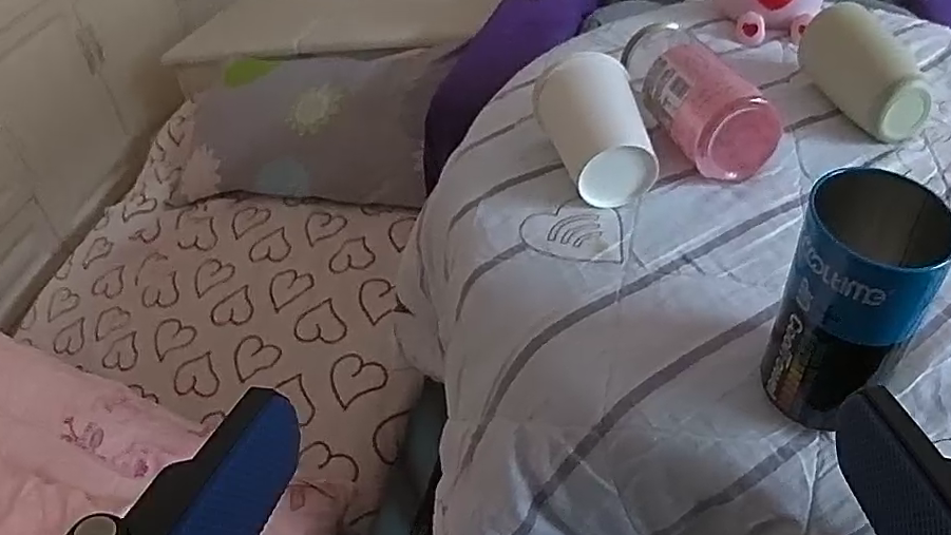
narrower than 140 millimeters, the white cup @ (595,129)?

Yep

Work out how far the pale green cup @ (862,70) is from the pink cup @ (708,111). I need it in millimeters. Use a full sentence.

A string stretched from the pale green cup @ (862,70) to the pink cup @ (708,111) would measure 144 millimeters.

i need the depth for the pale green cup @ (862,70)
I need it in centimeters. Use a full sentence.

The camera is separated from the pale green cup @ (862,70) by 44.7 centimeters.

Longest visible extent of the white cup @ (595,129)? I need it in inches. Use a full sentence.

The longest visible dimension of the white cup @ (595,129) is 4.3 inches.

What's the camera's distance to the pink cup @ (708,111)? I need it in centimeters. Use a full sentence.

Looking through the camera, the pink cup @ (708,111) is about 40.8 centimeters away.

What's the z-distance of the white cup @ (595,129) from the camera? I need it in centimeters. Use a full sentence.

The white cup @ (595,129) lies at roughly 40.8 centimeters from the camera.

